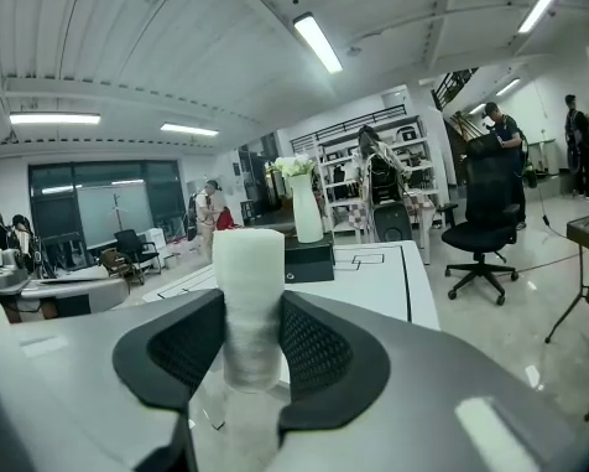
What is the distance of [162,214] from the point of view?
384.5 centimetres

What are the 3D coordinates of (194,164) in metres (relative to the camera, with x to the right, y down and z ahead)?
(-2.683, -1.922, 4.333)

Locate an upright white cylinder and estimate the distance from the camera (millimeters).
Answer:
[250, 264], 82 millimeters

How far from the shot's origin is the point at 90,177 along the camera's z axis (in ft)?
7.74

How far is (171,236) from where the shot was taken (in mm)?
4023

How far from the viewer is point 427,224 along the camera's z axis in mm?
1822

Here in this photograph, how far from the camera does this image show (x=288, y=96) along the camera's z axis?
9.965 ft

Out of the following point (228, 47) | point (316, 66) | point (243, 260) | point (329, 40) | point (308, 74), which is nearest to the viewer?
point (243, 260)

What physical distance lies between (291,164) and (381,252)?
0.42 meters

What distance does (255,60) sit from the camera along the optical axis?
1.80 m

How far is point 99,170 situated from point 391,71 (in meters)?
6.46

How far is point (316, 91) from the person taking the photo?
306.8 cm

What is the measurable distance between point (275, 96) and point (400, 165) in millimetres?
2730

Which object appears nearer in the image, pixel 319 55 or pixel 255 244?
pixel 255 244

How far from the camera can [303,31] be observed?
116.3 cm

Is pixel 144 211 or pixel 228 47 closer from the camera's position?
pixel 228 47

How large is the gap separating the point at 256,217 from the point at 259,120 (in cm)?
326.3

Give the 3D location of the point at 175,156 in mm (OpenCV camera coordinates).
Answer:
(-3121, -2046, 3969)
